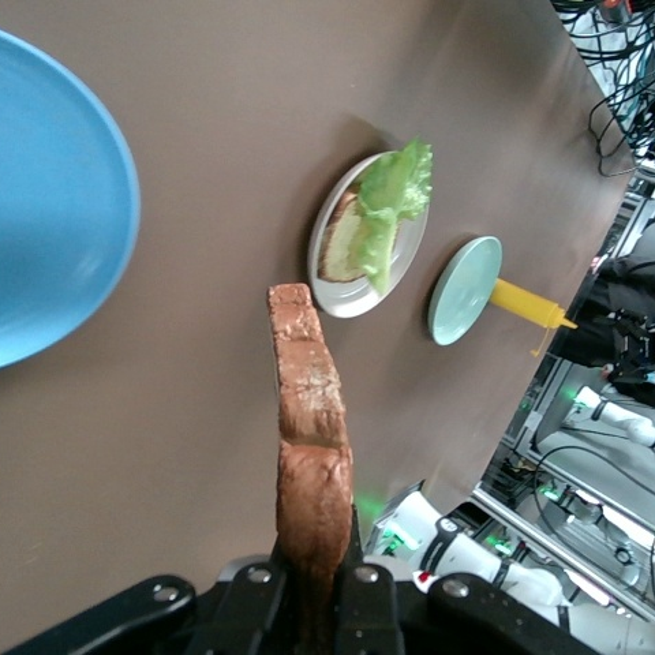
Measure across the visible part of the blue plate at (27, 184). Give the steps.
Physical size ~ 18.9 cm
Edge pixels: (26, 44), (26, 356)
Size in the image = 356 - 44 = 312 px
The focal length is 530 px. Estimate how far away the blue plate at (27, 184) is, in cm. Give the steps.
Depth = focal length * physical size / size in the image = 530 * 18.9 / 312 = 32.1 cm
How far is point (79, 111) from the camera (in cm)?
31.2
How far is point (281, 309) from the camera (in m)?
0.170
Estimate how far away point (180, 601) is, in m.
0.107
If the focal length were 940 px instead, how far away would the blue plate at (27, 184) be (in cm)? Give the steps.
Depth = focal length * physical size / size in the image = 940 * 18.9 / 312 = 56.9 cm
